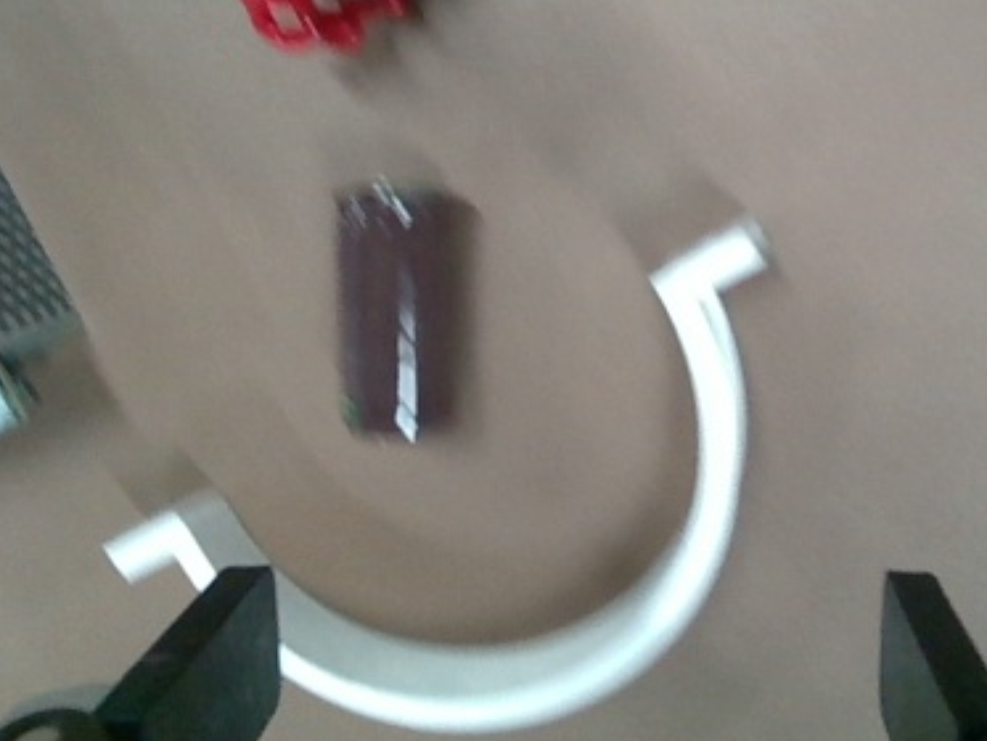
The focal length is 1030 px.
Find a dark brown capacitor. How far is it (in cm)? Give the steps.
Location: (403, 234)
Endpoints: (404, 186), (404, 437)
Apparent size = 437 - 186 = 251 px
True size: about 6.4 cm
Distance from the camera = focal length * true size / apparent size = 1030 * 6.4 / 251 = 26.3 cm
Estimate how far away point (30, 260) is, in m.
0.29
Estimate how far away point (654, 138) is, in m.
0.26
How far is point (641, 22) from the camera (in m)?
0.26
